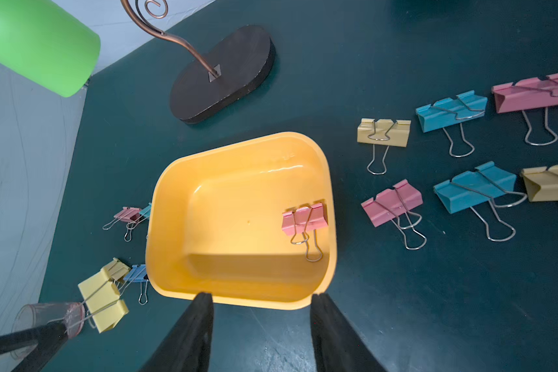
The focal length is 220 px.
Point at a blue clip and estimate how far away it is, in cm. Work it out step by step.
Pixel: (448, 111)
Edge pixels: (449, 98), (456, 123)
Apparent span = sqrt((456 - 449)^2 + (123 - 98)^2) = 26 px
Real span: about 2.8 cm
Depth = focal length * real span / apparent span = 220 * 2.8 / 26 = 23.7 cm
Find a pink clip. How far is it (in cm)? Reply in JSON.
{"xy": [507, 103], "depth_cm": 21.1}
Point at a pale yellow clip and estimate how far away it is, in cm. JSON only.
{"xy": [398, 131], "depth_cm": 24.0}
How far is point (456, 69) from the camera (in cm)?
24.8
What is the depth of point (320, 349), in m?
0.076
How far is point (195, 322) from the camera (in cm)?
7.7
